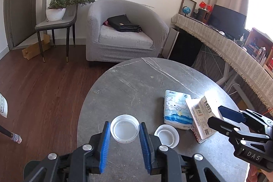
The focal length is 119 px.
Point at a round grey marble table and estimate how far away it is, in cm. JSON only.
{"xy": [135, 86], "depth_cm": 24.2}
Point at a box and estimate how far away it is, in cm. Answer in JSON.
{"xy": [200, 116], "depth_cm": 17.1}
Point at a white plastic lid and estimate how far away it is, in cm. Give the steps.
Pixel: (125, 128)
Endpoints: (125, 114), (125, 143)
Size in pixels = 143 - 114 = 29 px
Actual size ≈ 3.1 cm
Depth = focal length × actual size / size in pixels = 119 × 3.1 / 29 = 12.7 cm
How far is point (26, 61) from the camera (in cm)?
104.9
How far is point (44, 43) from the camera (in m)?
1.22
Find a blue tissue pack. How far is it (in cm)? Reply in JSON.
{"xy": [176, 111], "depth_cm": 18.5}
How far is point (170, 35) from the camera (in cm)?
137.5
